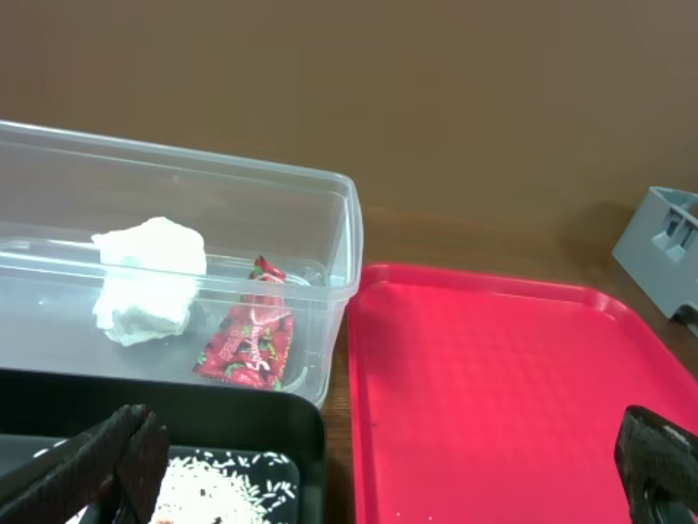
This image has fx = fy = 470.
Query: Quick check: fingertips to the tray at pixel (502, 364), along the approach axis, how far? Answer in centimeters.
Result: 24.5
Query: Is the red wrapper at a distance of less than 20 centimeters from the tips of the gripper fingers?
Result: no
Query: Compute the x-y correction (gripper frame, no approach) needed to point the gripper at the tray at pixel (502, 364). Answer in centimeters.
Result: 9.1 right, then 17.6 down
